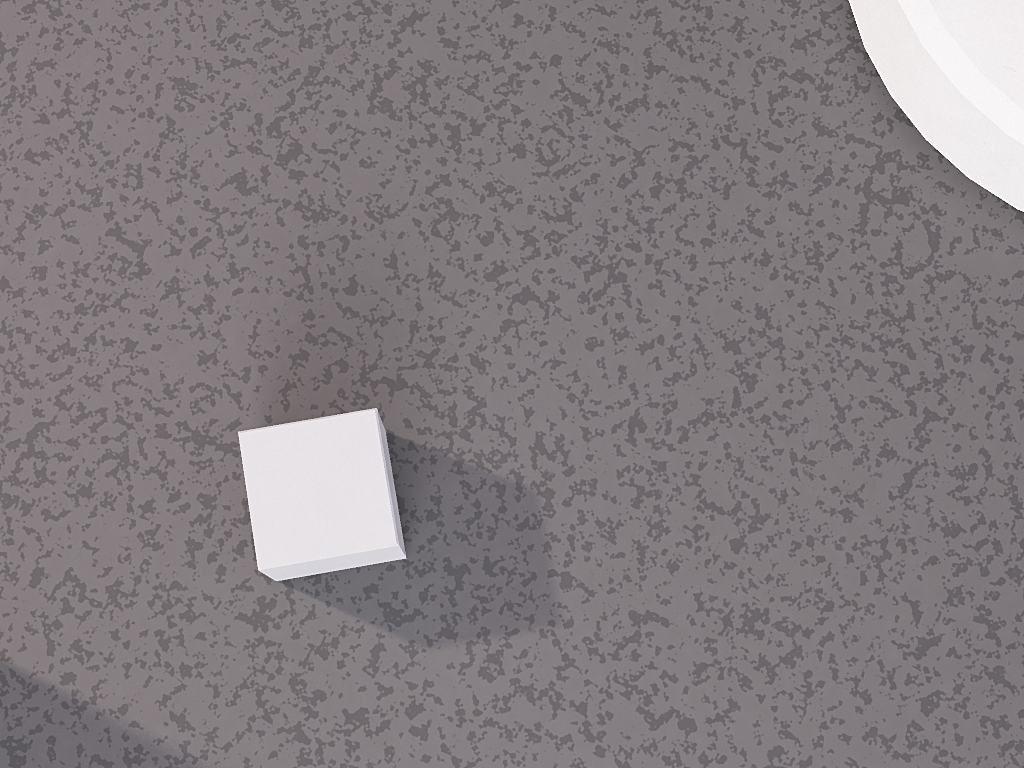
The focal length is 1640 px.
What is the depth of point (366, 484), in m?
0.315
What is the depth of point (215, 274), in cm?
35.1
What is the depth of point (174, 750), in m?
0.331
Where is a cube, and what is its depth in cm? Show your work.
Location: (321, 495)
Edge pixels: (308, 420), (333, 570)
Apparent size = √((333 − 308)² + (570 − 420)²) = 152 px
True size ≈ 3.1 cm
Distance = focal length × true size ÷ apparent size = 1640 × 3.1 ÷ 152 = 33.4 cm
